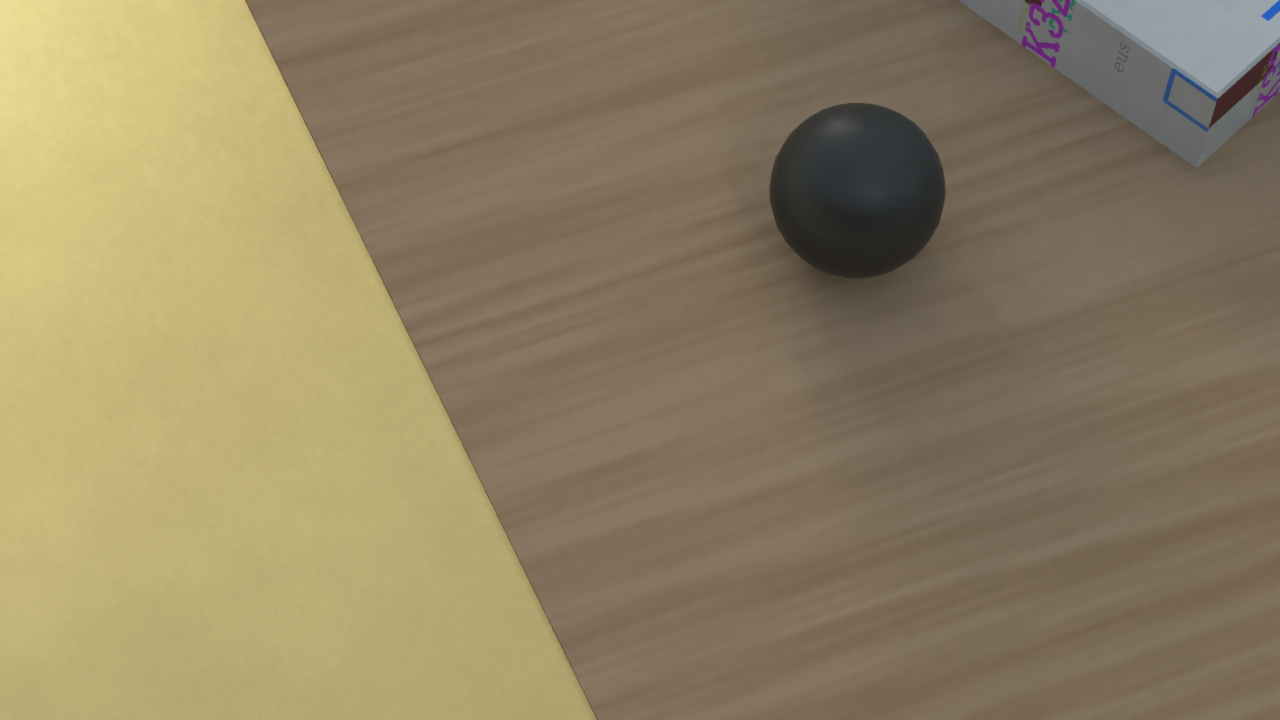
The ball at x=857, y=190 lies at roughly 76.9 cm from the camera.
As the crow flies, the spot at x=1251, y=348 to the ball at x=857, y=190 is 10.1 cm.
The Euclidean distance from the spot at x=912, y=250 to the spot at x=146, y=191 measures 17.7 cm.
